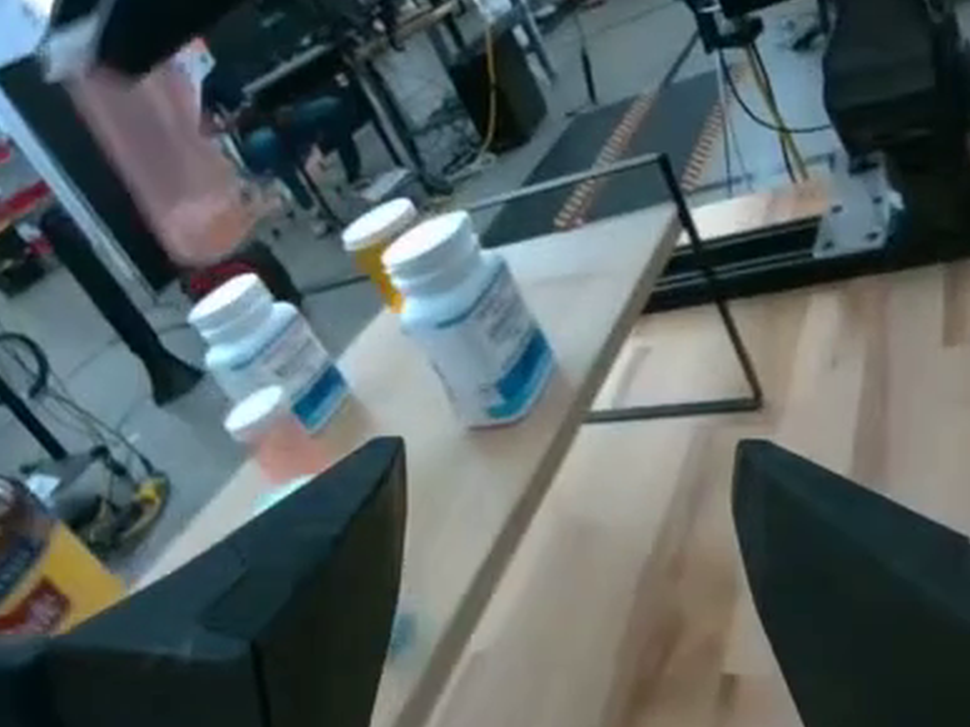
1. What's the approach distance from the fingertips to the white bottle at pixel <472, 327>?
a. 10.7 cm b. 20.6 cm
b. 20.6 cm
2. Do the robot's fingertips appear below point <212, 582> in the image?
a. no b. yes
a. no
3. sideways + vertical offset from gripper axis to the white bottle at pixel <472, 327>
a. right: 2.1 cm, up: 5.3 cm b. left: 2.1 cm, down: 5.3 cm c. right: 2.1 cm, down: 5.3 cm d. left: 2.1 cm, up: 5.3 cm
b. left: 2.1 cm, down: 5.3 cm
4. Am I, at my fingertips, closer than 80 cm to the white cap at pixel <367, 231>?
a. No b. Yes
b. Yes
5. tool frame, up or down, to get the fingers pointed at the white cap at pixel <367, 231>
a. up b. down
b. down
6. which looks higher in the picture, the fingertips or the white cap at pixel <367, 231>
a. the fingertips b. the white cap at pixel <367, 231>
b. the white cap at pixel <367, 231>
